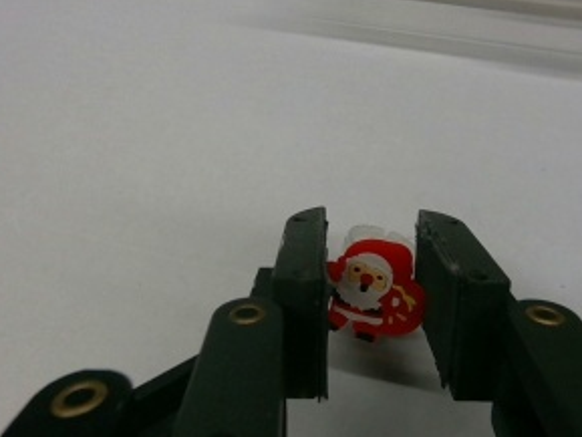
Q1. Estimate the camera's range to point column 97, row 43.
(A) 0.203 m (B) 0.371 m (C) 0.111 m
A1. (A)

Q2. Estimate the camera's range to point column 162, row 9.
(A) 0.792 m (B) 0.413 m (C) 0.215 m
A2. (C)

Q3. Estimate the camera's range to point column 89, row 260.
(A) 0.085 m (B) 0.136 m
A3. (B)

Q4. Estimate the camera's range to point column 202, row 309.
(A) 0.123 m (B) 0.071 m (C) 0.211 m (D) 0.042 m
A4. (A)

